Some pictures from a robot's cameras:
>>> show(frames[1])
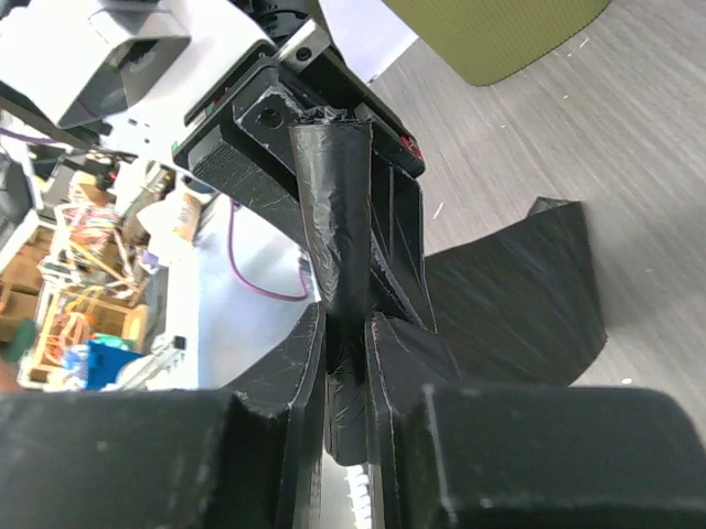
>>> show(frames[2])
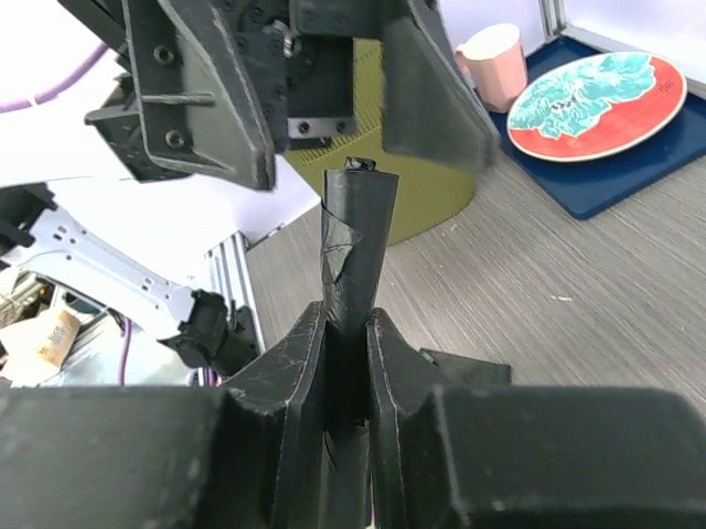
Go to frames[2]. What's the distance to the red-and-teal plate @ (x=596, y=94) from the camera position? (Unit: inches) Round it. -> 24 inches.
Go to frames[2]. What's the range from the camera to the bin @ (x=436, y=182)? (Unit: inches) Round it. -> 23 inches.
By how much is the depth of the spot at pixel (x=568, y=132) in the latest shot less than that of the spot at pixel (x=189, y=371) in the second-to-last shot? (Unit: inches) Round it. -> 9 inches.
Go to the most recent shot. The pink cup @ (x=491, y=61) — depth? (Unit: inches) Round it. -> 25 inches.
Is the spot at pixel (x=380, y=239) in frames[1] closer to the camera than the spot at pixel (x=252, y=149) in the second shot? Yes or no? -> No.
